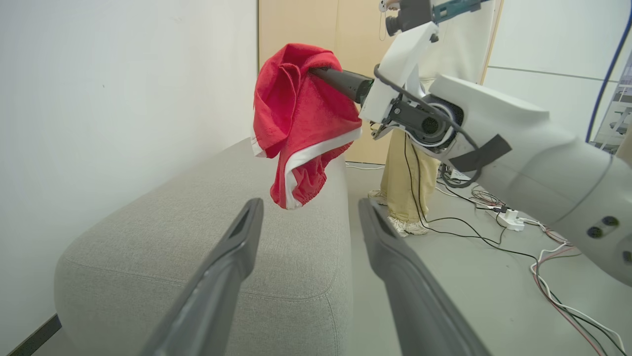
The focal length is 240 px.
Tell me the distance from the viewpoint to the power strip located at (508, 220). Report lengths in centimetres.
133.0 centimetres.
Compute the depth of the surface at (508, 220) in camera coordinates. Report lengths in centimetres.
133.0 centimetres.
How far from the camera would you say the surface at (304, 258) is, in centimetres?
42.6 centimetres.
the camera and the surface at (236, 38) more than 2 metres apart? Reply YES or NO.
NO.
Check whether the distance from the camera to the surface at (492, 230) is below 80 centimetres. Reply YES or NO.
NO.
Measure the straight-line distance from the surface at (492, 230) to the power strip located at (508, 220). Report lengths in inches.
6.3 inches.
